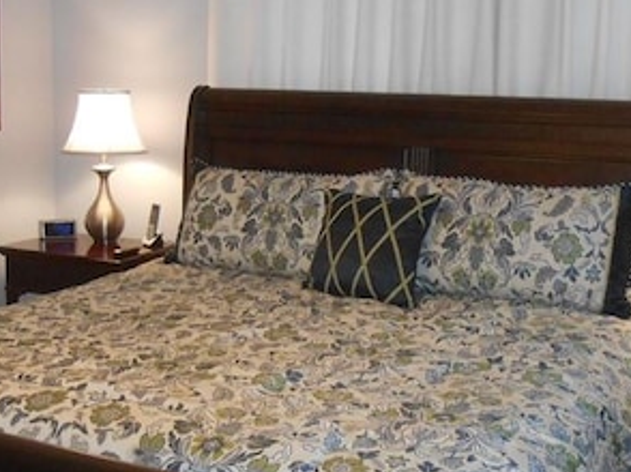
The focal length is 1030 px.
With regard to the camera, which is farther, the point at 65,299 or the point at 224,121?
the point at 224,121

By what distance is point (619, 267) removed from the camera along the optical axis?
316 cm

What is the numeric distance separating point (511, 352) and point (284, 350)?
576 mm

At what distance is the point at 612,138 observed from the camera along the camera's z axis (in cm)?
349

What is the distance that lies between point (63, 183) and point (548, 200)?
2.48m

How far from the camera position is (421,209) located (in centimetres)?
323

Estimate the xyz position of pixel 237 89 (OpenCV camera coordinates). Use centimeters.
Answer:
(-32, -59, 416)

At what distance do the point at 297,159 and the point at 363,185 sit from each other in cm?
52

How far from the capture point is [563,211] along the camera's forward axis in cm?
320

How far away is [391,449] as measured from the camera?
6.27ft

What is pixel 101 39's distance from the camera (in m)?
4.58

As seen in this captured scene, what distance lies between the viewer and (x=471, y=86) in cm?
384

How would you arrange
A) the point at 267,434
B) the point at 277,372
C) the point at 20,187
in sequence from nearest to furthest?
the point at 267,434 < the point at 277,372 < the point at 20,187

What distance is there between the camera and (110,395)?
215 centimetres

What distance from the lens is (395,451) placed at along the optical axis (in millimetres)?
1900

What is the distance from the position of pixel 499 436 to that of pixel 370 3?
2.35 meters

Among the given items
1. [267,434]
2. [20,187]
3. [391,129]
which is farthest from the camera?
[20,187]

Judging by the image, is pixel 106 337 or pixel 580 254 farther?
pixel 580 254

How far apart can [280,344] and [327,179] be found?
1.13m

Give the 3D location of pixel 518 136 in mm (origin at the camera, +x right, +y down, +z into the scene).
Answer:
(707, -348, 3609)

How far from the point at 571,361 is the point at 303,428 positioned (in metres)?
0.87

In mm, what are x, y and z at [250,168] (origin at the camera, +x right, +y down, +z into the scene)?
(-258, -266, 4050)
